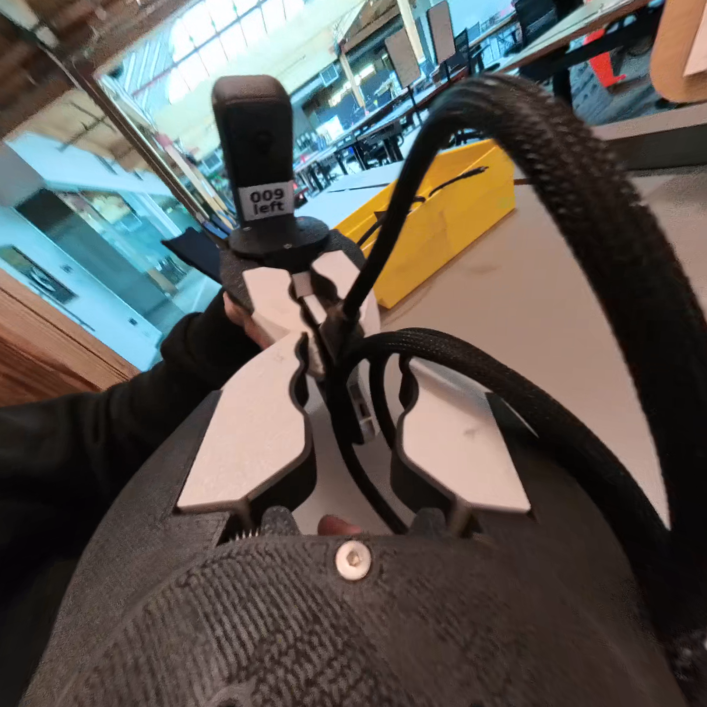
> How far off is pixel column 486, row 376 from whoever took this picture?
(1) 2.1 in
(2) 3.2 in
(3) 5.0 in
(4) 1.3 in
2
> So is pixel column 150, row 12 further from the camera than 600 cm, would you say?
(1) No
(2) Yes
1
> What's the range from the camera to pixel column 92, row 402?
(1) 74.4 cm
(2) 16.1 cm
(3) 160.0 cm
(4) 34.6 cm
4
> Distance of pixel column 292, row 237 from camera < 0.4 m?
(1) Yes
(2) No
1
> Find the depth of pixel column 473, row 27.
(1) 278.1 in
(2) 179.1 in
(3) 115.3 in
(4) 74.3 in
2
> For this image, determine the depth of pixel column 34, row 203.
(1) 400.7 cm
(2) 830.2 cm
1
